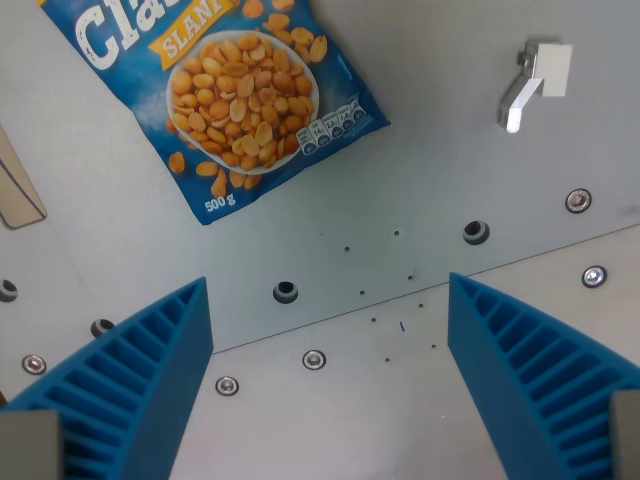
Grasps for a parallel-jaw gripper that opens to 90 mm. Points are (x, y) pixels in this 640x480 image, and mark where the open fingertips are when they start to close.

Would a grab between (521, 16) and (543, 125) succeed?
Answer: Yes

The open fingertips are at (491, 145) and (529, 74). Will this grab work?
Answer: No

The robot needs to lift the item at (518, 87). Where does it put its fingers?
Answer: [[499, 73], [572, 101]]

